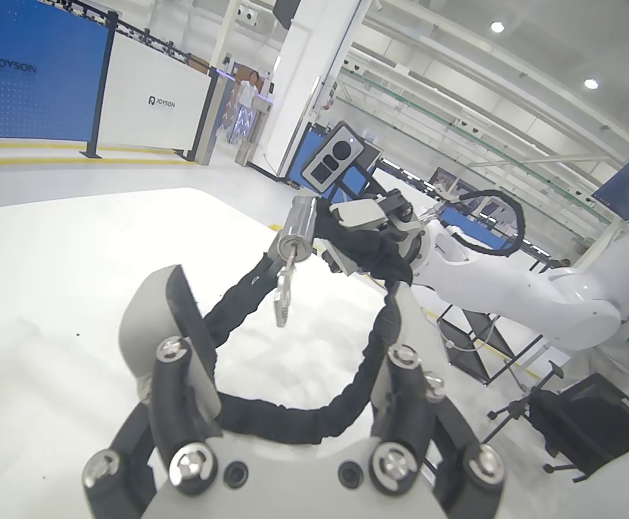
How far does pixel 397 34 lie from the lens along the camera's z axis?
165.63 inches

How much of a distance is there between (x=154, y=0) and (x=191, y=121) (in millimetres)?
2665

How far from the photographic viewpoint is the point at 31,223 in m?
0.323

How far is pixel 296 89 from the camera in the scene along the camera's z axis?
4141 mm

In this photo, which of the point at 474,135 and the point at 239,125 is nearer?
the point at 239,125

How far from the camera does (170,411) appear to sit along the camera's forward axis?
2.53 inches

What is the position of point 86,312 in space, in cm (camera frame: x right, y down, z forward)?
(-23.5, 5.3, 25.4)

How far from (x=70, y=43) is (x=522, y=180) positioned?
5933 millimetres

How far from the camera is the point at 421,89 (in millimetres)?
4641

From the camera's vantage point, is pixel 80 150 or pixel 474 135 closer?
pixel 80 150

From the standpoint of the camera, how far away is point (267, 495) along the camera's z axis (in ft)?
0.164

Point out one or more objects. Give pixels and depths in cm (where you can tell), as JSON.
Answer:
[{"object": "lock", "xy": [297, 225], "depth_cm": 14.2}, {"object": "key", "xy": [281, 301]}, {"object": "keyhole", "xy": [290, 246], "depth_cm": 13.7}]

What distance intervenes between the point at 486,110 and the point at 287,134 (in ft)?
10.337

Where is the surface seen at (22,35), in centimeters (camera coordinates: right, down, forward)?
(-186.5, -146.5, 151.6)

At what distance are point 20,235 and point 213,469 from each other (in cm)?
42.4

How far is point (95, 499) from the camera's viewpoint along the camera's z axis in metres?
0.052

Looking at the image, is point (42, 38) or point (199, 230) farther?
point (42, 38)

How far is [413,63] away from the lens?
453.7 centimetres
